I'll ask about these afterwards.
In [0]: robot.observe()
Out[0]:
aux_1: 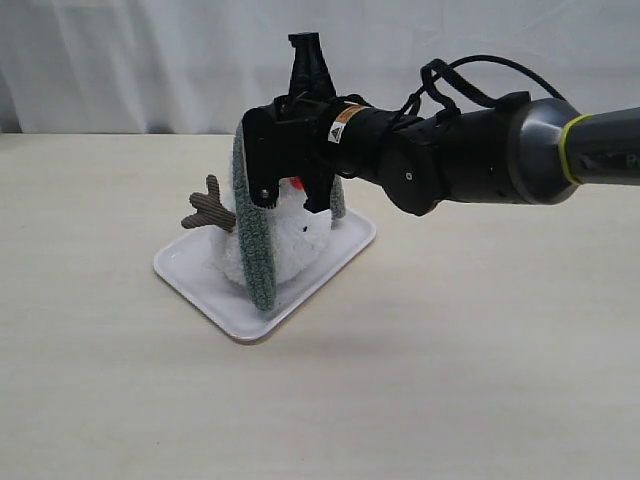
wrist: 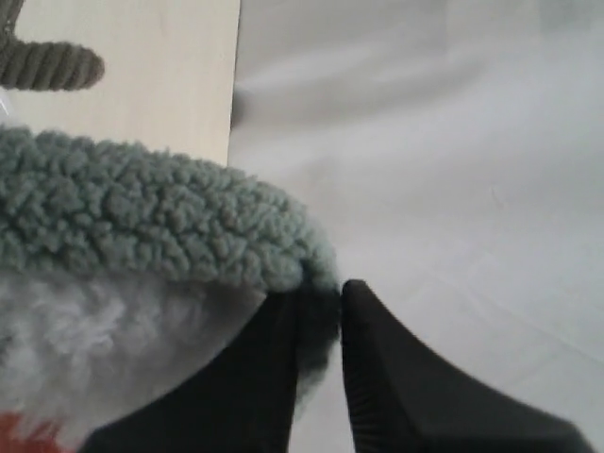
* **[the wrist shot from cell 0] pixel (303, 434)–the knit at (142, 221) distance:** 14 in
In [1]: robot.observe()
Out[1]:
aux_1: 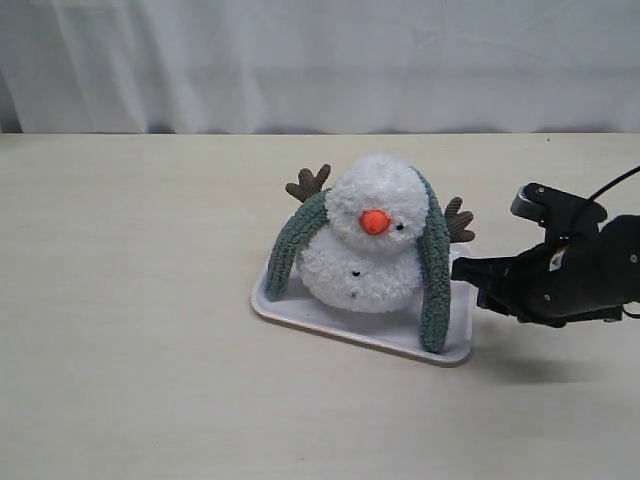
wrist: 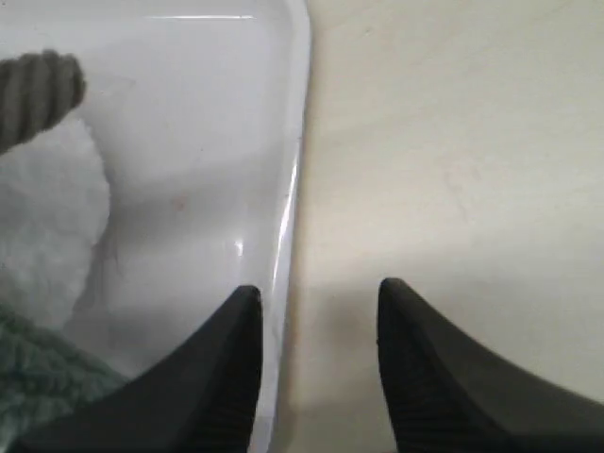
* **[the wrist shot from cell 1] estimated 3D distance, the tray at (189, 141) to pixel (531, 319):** 5 in
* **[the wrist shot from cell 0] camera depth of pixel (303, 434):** 16 in
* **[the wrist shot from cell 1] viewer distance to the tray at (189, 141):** 7 in
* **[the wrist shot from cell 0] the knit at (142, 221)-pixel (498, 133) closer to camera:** the knit at (142, 221)
